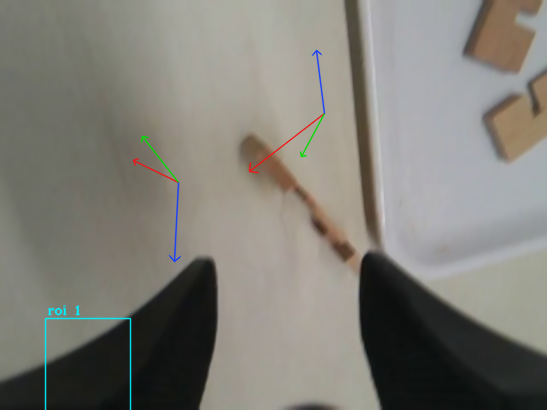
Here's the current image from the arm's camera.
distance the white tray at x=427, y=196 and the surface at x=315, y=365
The distance is about 97 mm.
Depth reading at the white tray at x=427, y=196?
It's about 194 mm away.
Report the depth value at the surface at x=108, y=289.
The camera is 167 mm from the surface at x=108, y=289.
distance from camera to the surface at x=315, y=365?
About 206 mm.
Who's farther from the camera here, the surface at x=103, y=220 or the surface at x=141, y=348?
Probably the surface at x=103, y=220.
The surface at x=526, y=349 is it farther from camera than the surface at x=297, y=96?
No.
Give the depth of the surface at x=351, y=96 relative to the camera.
That's 173 mm.
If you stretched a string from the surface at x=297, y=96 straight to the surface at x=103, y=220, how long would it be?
roughly 88 mm
